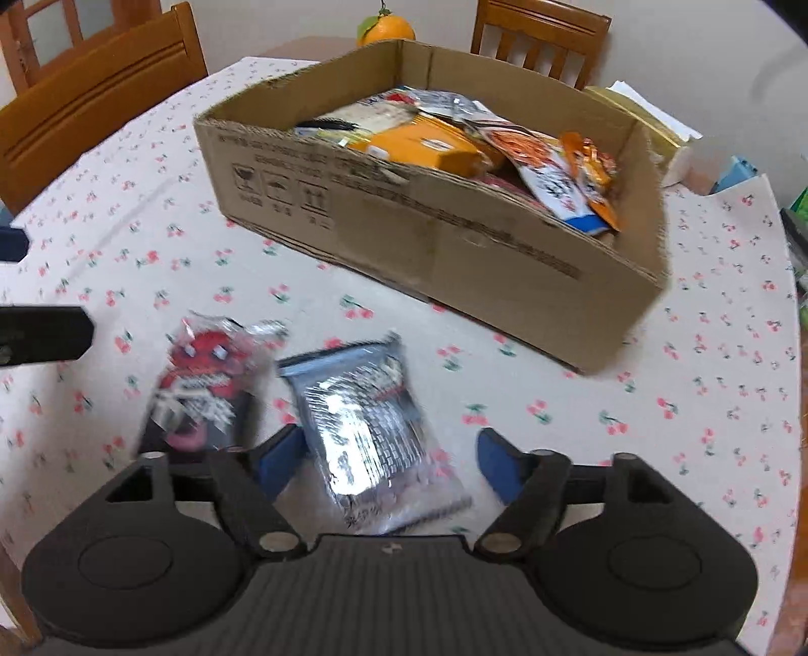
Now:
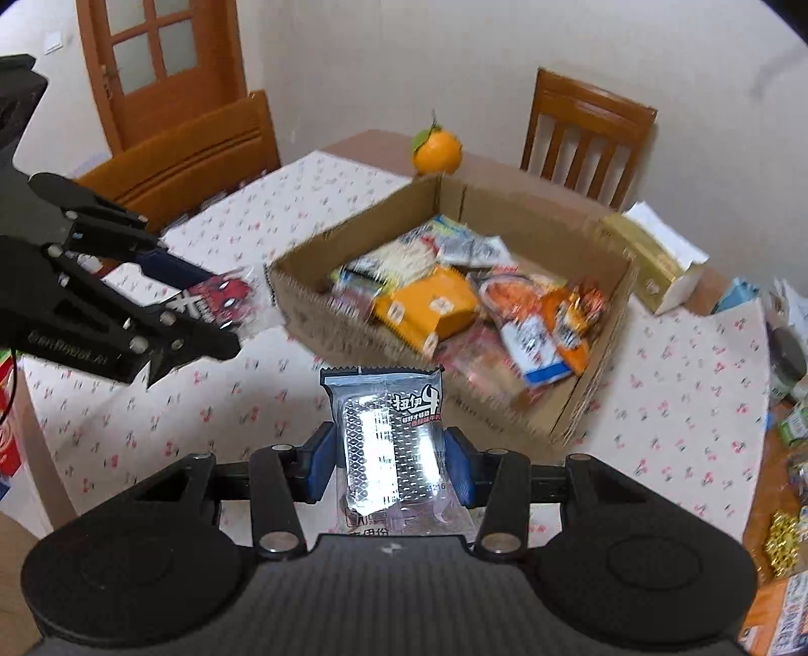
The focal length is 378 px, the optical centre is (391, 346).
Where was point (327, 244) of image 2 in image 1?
[275, 96]
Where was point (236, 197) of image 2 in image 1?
[158, 109]
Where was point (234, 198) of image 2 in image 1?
[156, 110]
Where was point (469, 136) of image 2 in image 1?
hidden
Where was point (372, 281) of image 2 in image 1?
[338, 132]
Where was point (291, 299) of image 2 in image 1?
[228, 152]
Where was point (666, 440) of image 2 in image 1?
[712, 314]
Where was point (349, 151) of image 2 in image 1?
[285, 53]
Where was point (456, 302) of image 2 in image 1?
[453, 144]
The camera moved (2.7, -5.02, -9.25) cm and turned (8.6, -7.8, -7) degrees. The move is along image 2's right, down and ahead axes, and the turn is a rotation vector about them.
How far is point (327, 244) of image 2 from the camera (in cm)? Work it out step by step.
Same point in image 1: (275, 96)
Lens distortion: too large to triangulate
Depth ≈ 33.0 cm
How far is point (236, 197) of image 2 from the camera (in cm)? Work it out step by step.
Same point in image 1: (158, 109)
Lens distortion: too large to triangulate
Depth ≈ 51.8 cm
